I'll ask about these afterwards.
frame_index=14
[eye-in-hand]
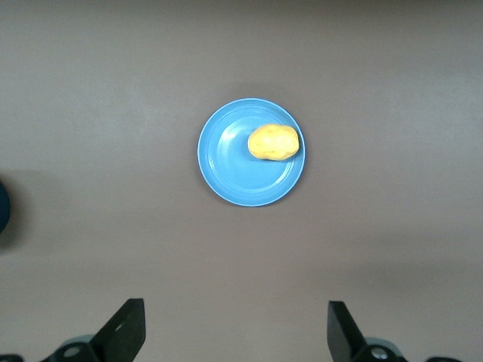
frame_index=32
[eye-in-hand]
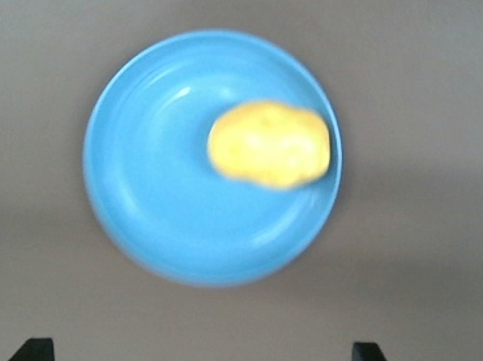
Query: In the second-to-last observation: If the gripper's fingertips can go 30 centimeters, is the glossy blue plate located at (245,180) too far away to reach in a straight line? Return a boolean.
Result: true
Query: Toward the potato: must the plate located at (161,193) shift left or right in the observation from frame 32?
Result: right
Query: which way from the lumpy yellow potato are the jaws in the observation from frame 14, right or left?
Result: left
